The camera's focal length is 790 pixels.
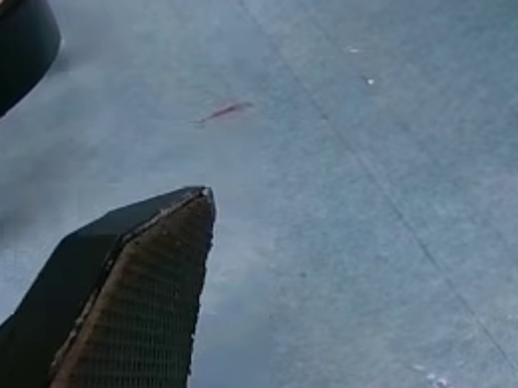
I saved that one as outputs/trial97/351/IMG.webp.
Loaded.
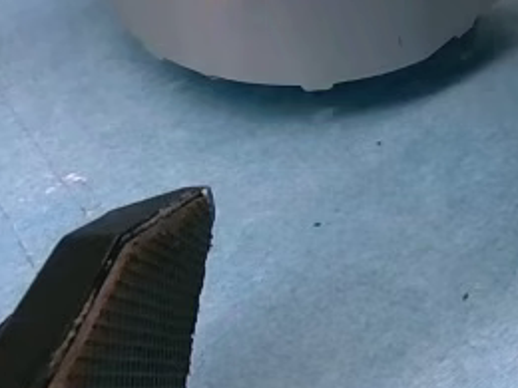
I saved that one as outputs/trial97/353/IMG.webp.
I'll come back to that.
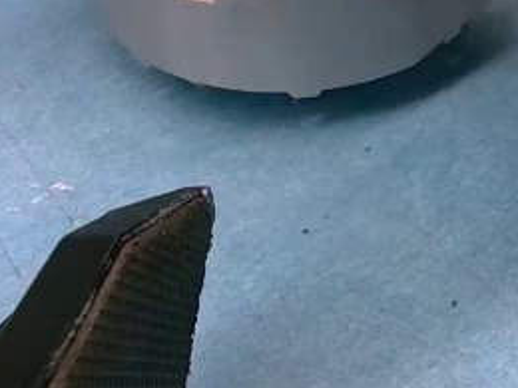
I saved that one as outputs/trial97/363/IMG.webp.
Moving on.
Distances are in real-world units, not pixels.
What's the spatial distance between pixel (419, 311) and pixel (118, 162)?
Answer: 2.7 inches
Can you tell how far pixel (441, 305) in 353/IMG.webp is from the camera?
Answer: 5.1 inches
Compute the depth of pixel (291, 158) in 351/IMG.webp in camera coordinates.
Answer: 5.9 inches
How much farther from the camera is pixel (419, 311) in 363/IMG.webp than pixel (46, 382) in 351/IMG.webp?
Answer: 2.4 inches
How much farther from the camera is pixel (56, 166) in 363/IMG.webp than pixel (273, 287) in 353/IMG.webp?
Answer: 1.1 inches
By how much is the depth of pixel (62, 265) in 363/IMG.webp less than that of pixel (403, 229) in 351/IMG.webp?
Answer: 2.1 inches
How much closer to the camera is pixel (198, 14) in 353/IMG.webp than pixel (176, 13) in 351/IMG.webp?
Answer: 1.3 inches
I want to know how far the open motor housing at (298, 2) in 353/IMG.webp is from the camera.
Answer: 5.5 inches
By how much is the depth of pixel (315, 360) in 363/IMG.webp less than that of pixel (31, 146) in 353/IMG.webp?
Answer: 1.6 inches
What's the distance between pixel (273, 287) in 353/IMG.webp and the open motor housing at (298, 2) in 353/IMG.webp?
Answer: 2.0 inches
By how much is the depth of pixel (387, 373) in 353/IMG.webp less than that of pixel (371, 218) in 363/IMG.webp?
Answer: 0.8 inches
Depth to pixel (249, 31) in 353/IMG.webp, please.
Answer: 5.8 inches
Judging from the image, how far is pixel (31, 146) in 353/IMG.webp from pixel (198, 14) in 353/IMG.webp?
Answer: 1.8 inches
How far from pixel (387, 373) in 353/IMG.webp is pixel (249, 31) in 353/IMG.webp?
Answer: 2.6 inches
